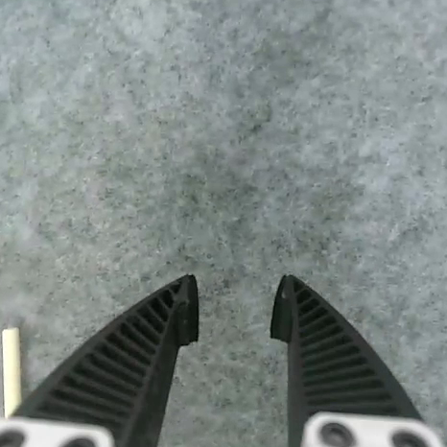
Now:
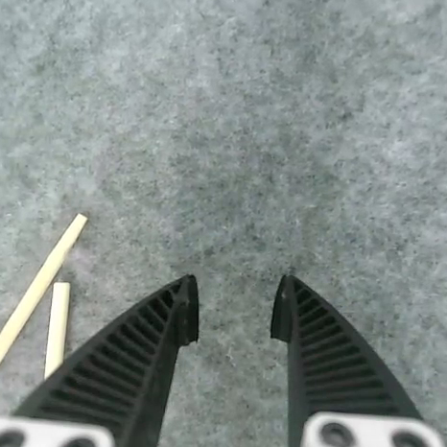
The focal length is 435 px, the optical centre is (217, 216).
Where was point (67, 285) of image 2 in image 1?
[16, 331]
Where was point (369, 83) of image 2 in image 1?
[273, 94]
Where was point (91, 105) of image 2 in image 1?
[19, 153]
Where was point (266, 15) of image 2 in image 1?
[169, 44]
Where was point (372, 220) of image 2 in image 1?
[294, 223]
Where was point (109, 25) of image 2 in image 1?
[26, 74]
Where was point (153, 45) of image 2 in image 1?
[69, 87]
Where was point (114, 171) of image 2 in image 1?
[48, 212]
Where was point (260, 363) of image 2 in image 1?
[208, 378]
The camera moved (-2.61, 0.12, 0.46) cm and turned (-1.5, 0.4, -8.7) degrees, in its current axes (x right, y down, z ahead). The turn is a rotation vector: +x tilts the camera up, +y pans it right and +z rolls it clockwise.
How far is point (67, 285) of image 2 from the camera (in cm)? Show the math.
Same point in image 1: (16, 331)
Lens distortion: small
Without the rotation = (16, 331) rotated by (1.5, -0.4, 8.7) degrees = (-1, 288)
Parallax in x = -1 − 67 = -68 px
Pixels from centre = -1 − 217 = -218 px
Depth = (focal length × move right − pixels from centre × move ahead) ÷ parallax = (435 × (-2.61) − (-218) × 0.46) ÷ (-68) = (-1135.35 − (-100.28)) ÷ (-68) = -1035.07 ÷ (-68) = 15.2 cm
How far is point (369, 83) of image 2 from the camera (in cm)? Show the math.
Same point in image 1: (273, 94)
Lens distortion: small
Without the rotation = (273, 94) rotated by (1.5, -0.4, 8.7) degrees = (289, 92)
Parallax in x = 289 − 369 = -80 px
Pixels from centre = 289 − 217 = 72 px
Depth = (focal length × move right − pixels from centre × move ahead) ÷ parallax = (435 × (-2.61) − 72 × 0.46) ÷ (-80) = (-1135.35 − 33.12) ÷ (-80) = -1168.47 ÷ (-80) = 14.6 cm
